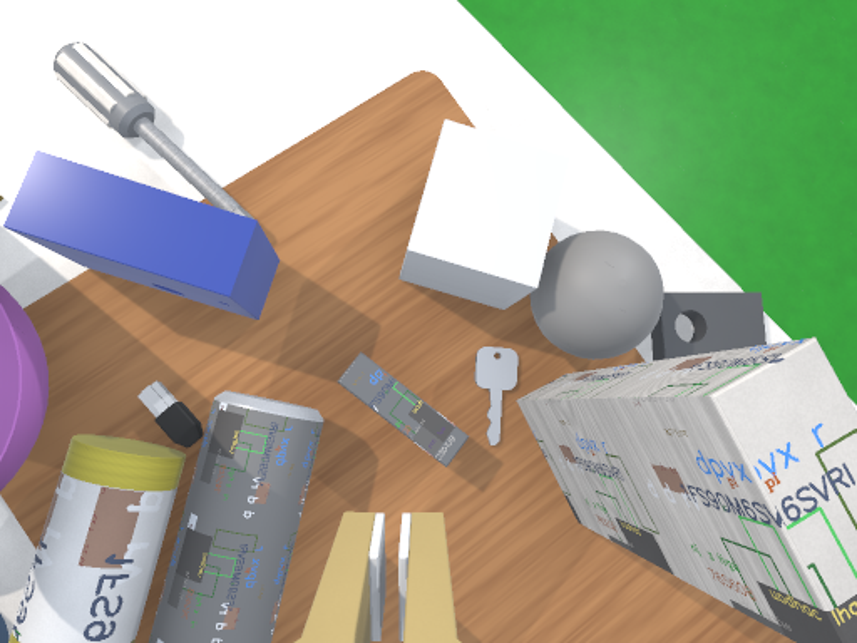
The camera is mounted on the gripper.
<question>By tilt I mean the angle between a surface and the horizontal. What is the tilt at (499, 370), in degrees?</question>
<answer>0</answer>
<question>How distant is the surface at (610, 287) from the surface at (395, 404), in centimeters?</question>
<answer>11.7</answer>
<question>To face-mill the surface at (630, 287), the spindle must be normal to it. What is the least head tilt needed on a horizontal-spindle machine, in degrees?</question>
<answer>82</answer>
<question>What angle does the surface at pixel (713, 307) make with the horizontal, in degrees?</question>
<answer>0</answer>
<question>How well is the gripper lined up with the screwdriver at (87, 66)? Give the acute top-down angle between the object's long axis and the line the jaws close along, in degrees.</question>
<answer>43</answer>
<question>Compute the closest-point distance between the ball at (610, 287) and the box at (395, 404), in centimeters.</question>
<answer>6.5</answer>
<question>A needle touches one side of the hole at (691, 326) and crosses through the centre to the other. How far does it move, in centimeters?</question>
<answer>1.9</answer>
